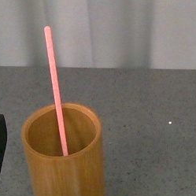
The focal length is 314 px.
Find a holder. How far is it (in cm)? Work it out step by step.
Position in the image: (65, 170)
Endpoints: (29, 172), (103, 168)
Size in pixels = sqrt((103 - 29)**2 + (172 - 168)**2) = 74 px
Actual size ~ 7.5 cm
Depth = focal length * actual size / size in pixels = 314 * 7.5 / 74 = 31.8 cm
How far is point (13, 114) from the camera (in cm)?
53.7
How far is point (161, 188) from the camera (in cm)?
40.5
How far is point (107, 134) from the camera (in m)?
0.494
